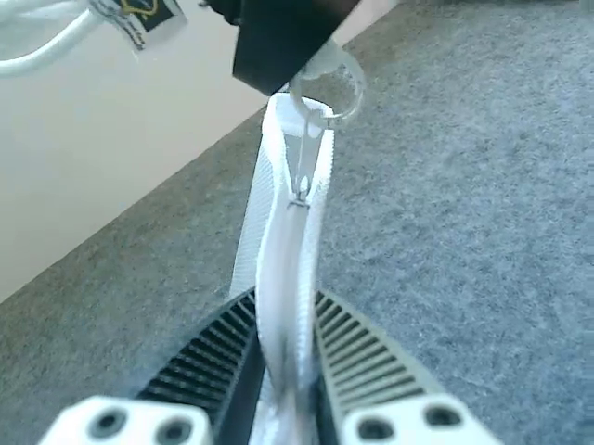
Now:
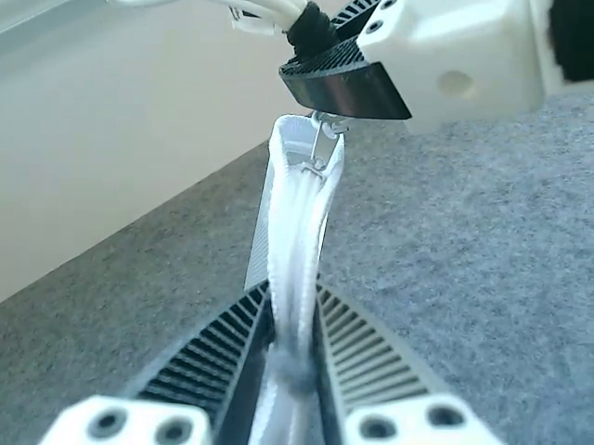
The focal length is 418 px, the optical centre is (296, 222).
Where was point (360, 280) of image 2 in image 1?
[346, 253]
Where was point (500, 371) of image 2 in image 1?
[491, 328]
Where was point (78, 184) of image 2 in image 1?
[53, 185]
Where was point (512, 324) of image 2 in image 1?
[500, 280]
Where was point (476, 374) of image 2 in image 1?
[467, 333]
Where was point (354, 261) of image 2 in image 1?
[339, 235]
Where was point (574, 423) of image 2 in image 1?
[568, 372]
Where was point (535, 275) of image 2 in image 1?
[519, 230]
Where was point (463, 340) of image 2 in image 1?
[453, 301]
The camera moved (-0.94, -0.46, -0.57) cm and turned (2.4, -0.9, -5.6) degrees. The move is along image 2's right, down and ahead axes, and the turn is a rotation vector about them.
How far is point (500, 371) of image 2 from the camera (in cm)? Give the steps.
Same point in image 1: (491, 328)
Lens distortion: small
With the camera's turn undone = (491, 328) rotated by (-2.4, 0.9, 5.6) degrees = (489, 367)
Disparity in x = 489 - 500 = -11 px
Pixels from centre = 489 - 296 = 193 px
Depth = (focal length * move right - pixels from centre * move ahead) / disparity = (418 * (-0.94) - 193 * (-0.57)) / (-11) = (-392.92 - (-110.01)) / (-11) = -282.91 / (-11) = 25.7 cm
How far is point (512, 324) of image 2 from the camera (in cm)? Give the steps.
Same point in image 1: (500, 280)
Lens distortion: small
With the camera's turn undone = (500, 280) rotated by (-2.4, 0.9, 5.6) degrees = (502, 319)
Disparity in x = 502 - 512 = -10 px
Pixels from centre = 502 - 296 = 206 px
Depth = (focal length * move right - pixels from centre * move ahead) / disparity = (418 * (-0.94) - 206 * (-0.57)) / (-10) = (-392.92 - (-117.42)) / (-10) = -275.5 / (-10) = 27.6 cm
